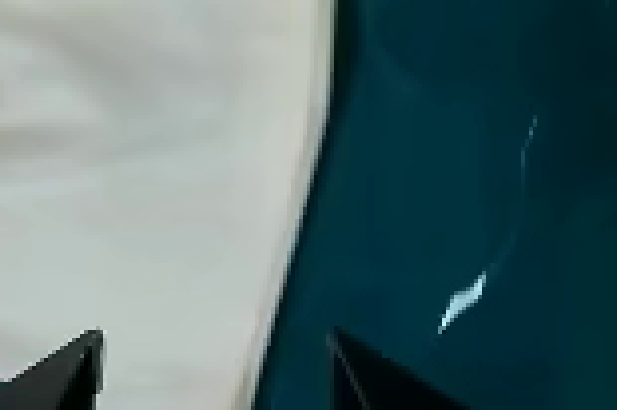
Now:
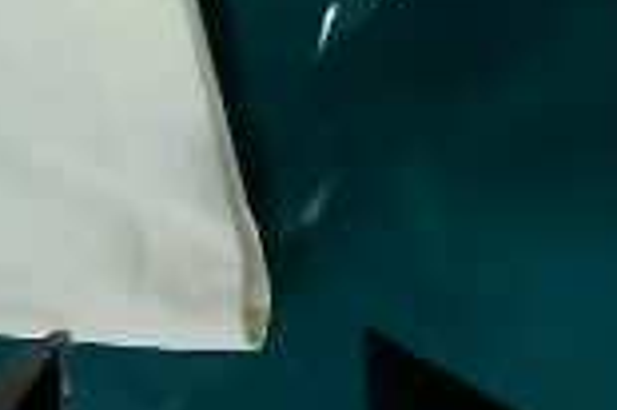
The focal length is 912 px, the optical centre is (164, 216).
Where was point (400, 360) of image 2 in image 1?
on the gripper
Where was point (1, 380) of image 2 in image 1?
on the gripper
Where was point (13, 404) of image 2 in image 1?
on the gripper
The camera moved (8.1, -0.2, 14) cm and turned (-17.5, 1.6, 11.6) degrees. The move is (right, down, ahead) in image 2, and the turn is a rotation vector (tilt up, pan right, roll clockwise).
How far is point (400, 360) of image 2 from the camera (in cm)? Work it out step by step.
Match in image 1: it moves with the camera, so can't triangulate
Estimated depth ≈ 14.9 cm
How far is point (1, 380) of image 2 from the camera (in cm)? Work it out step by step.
Match in image 1: it moves with the camera, so can't triangulate
Estimated depth ≈ 14.4 cm
